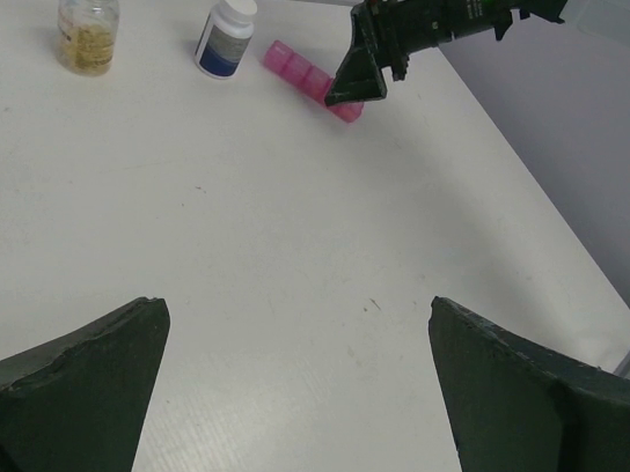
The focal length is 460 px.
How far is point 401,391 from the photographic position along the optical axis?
17.38 inches

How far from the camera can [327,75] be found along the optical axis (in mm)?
602

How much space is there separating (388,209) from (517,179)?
326mm

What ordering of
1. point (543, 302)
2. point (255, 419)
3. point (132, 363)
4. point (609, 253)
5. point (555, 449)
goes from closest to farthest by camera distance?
point (555, 449)
point (132, 363)
point (255, 419)
point (543, 302)
point (609, 253)

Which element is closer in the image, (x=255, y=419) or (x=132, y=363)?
(x=132, y=363)

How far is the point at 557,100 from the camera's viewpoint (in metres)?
0.797

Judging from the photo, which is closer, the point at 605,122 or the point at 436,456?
the point at 436,456

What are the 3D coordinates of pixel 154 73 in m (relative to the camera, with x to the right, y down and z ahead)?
(-0.174, -0.176, 0.488)

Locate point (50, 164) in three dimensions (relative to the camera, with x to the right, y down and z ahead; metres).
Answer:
(-0.226, -0.061, 0.378)

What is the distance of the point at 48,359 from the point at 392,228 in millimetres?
491

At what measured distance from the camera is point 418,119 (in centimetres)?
71.2

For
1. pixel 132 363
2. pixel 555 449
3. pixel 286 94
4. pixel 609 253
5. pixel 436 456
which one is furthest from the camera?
pixel 609 253

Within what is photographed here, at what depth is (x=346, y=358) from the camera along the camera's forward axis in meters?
0.429

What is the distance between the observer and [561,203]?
82.9 centimetres

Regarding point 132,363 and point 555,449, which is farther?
point 132,363

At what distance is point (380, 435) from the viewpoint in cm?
40.6

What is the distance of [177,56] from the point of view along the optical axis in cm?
52.0

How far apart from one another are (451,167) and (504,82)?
0.280 meters

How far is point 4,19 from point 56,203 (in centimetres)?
21.3

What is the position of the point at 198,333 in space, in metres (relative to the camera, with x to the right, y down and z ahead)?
(-0.096, 0.081, 0.368)

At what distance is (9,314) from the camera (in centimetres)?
30.7

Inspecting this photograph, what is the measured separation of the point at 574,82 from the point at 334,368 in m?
0.663

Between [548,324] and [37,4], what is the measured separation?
0.715 m
